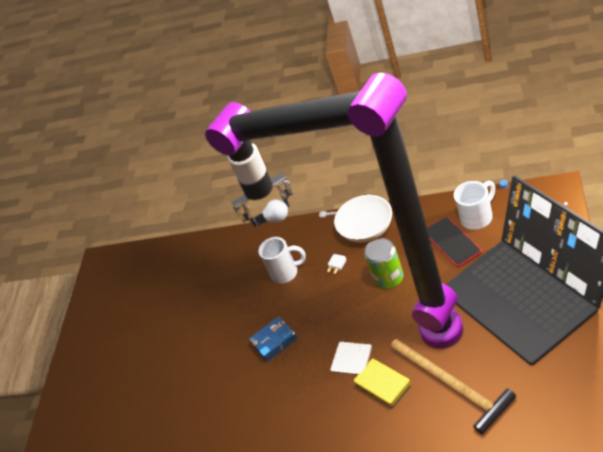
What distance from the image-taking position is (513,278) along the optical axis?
80.40 inches

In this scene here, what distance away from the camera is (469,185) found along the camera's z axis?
2188 mm

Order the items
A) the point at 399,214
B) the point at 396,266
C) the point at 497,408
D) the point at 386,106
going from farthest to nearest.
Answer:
the point at 396,266 > the point at 497,408 > the point at 399,214 > the point at 386,106

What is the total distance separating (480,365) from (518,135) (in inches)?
61.77

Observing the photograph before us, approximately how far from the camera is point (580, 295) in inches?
76.93

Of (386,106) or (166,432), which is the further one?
(166,432)

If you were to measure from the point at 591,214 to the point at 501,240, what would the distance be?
3.119 ft

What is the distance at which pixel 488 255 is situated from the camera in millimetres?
2108

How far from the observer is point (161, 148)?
3875mm

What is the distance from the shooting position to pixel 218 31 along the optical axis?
4391 mm

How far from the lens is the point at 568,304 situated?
195.0 cm

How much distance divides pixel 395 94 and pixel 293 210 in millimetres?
1877

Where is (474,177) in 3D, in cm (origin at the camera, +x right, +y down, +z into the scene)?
(63.2, -17.7, 320.9)

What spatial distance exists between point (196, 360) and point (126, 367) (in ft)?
0.624

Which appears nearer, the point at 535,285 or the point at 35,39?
the point at 535,285

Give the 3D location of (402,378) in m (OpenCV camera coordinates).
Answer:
(0.223, 0.335, 1.931)

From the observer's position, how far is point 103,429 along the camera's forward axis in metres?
2.105
